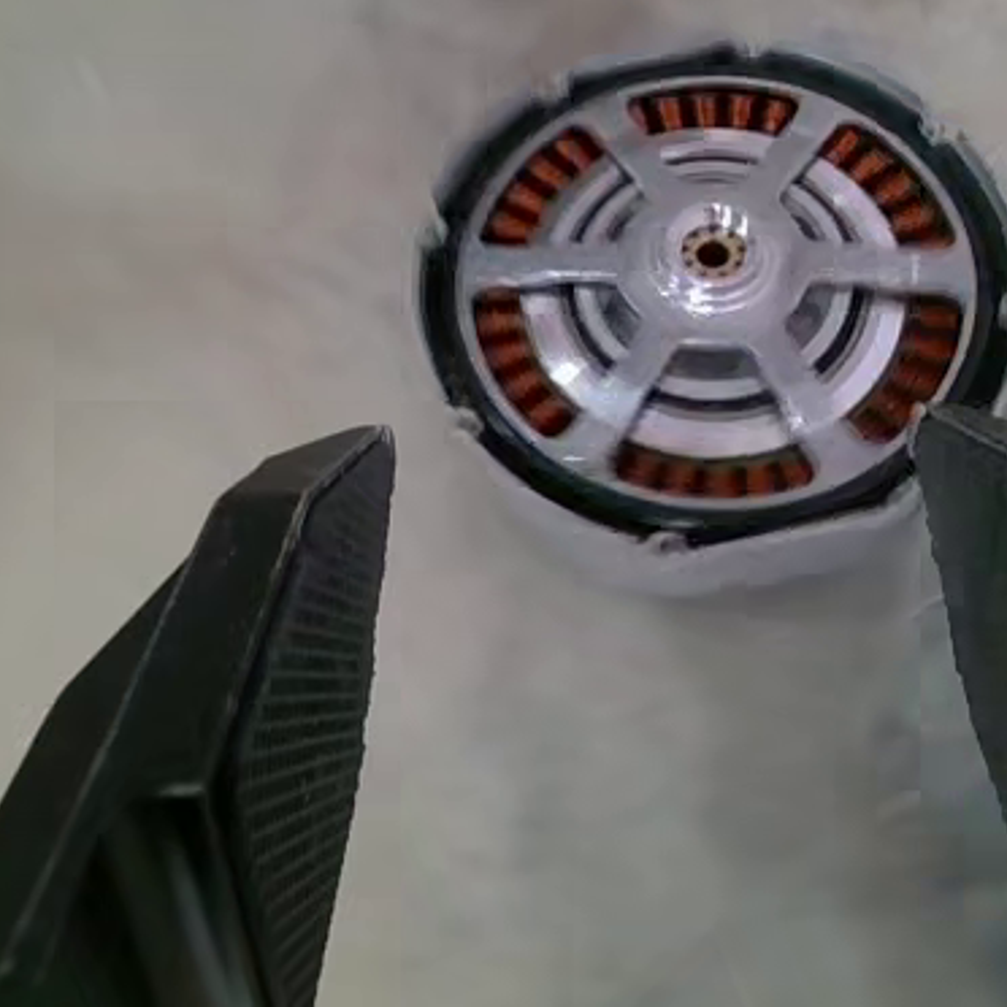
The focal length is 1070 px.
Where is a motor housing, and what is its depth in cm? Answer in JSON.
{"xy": [962, 345], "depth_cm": 16.2}
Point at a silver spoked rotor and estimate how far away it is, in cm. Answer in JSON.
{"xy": [713, 253], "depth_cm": 17.7}
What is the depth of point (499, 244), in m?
0.182
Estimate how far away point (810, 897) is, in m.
0.146
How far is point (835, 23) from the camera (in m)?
0.231
